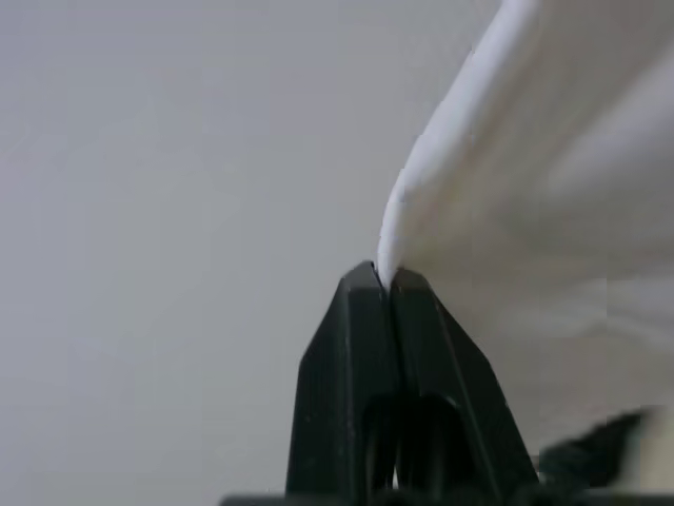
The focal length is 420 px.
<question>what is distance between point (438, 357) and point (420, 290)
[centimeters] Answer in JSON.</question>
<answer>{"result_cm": 1.2}</answer>
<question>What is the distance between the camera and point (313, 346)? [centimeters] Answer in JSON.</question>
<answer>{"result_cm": 7.5}</answer>
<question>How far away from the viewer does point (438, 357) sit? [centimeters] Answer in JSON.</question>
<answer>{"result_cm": 6.4}</answer>
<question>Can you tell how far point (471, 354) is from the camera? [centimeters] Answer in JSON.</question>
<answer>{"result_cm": 6.5}</answer>
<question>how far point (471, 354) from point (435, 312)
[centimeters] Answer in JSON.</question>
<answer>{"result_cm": 0.9}</answer>
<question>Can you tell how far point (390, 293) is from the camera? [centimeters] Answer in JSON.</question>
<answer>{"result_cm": 7.7}</answer>
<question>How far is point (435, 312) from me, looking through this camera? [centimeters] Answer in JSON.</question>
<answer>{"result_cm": 6.9}</answer>
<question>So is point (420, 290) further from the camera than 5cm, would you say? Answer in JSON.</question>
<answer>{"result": true}</answer>
